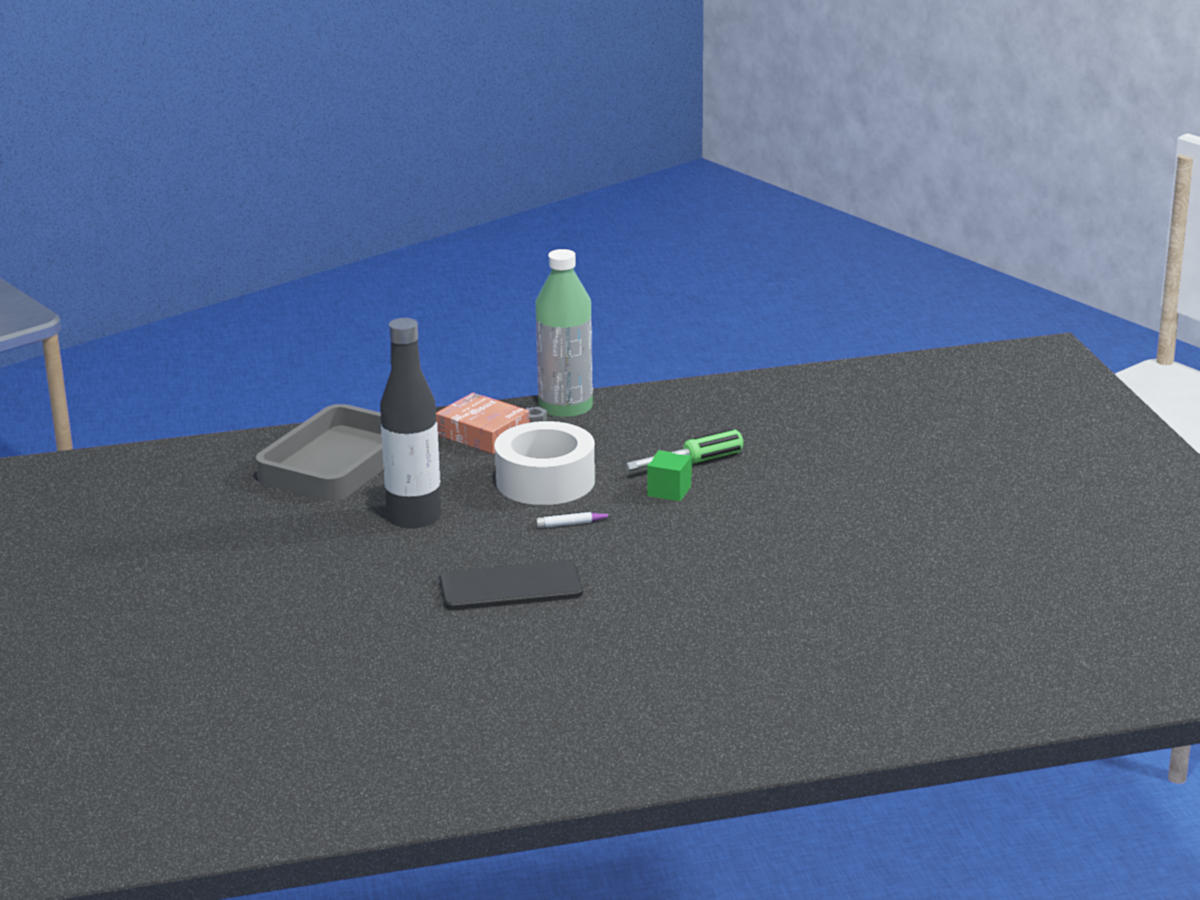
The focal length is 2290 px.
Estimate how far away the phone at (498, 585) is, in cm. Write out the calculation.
Physical size ≈ 14.5 cm
Opposite edges: (441, 591), (579, 578)
Size in pixels = √((579 - 441)² + (591 - 578)²) = 139 px
Distance = focal length · physical size / size in pixels = 2290 · 14.5 / 139 = 238.9 cm
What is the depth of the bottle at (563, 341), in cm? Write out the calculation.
Physical size ≈ 20.3 cm
Opposite edges: (561, 250), (565, 416)
Size in pixels = √((565 - 561)² + (416 - 250)²) = 166 px
Distance = focal length · physical size / size in pixels = 2290 · 20.3 / 166 = 280.0 cm
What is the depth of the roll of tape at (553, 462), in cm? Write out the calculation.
Physical size ≈ 10.8 cm
Opposite edges: (496, 464), (593, 462)
Size in pixels = √((593 - 496)² + (464 - 462)²) = 97 px
Distance = focal length · physical size / size in pixels = 2290 · 10.8 / 97 = 255.0 cm
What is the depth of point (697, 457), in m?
2.614
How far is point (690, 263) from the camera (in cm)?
542.3
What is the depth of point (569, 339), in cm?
269.8
